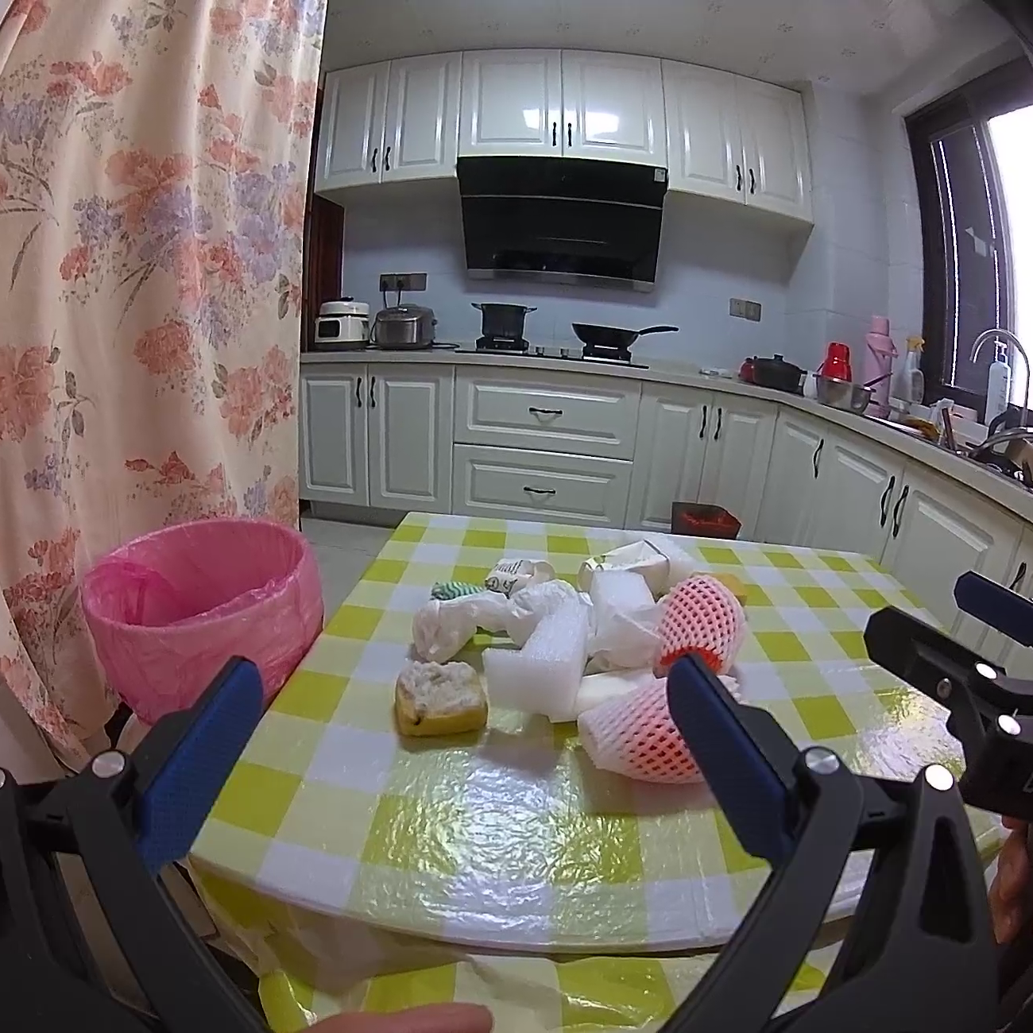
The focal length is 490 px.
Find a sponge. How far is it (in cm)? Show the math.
Location: (442, 700)
Edge pixels: (394, 700), (487, 700)
Apparent size = 487 - 394 = 93 px
True size: about 6.9 cm
Distance from the camera = focal length * true size / apparent size = 490 * 6.9 / 93 = 36.4 cm
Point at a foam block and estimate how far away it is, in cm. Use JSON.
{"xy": [539, 656], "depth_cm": 32.6}
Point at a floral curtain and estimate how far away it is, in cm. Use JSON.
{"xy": [134, 303], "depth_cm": 44.9}
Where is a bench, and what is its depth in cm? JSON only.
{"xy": [468, 827], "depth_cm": 27.0}
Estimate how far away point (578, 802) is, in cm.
28.7
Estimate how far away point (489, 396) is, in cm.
192.3
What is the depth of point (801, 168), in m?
1.37
